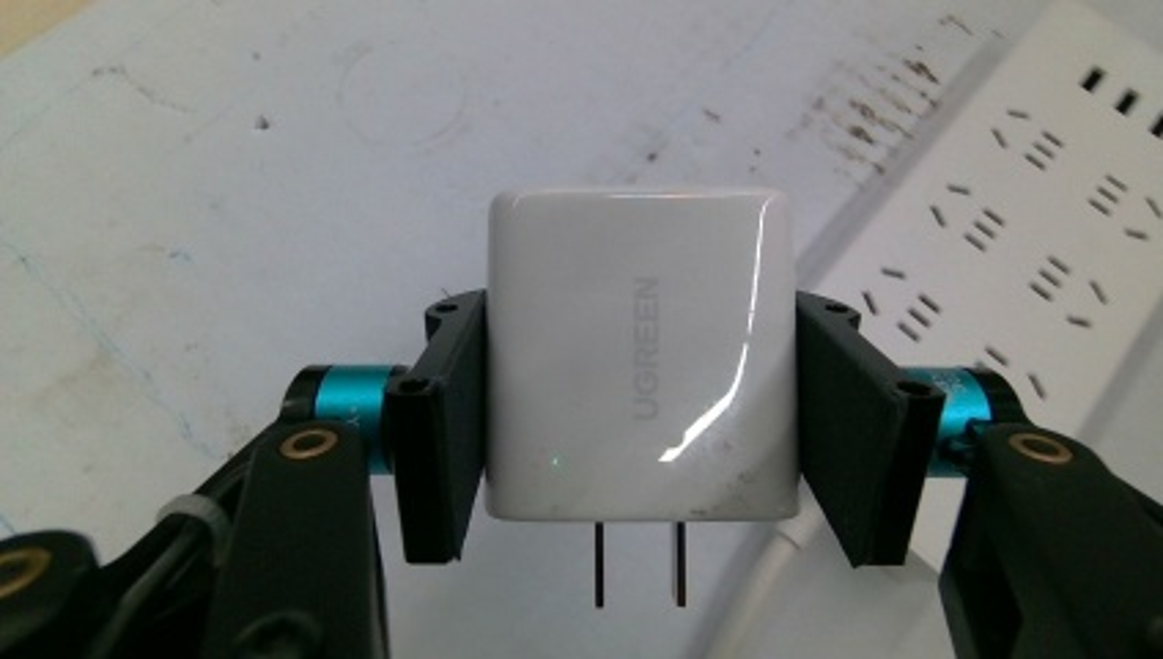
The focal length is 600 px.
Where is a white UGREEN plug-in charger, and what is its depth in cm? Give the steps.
Position in the image: (643, 278)
Edges: (489, 355), (794, 355)
Size in pixels = 794 - 489 = 305 px
Real size ≈ 4.8 cm
Depth = focal length · real size / size in pixels = 600 · 4.8 / 305 = 9.4 cm
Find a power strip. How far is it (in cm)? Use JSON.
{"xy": [994, 270], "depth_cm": 19.1}
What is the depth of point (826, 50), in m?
0.250
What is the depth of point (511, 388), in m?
0.094
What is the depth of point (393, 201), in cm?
21.9
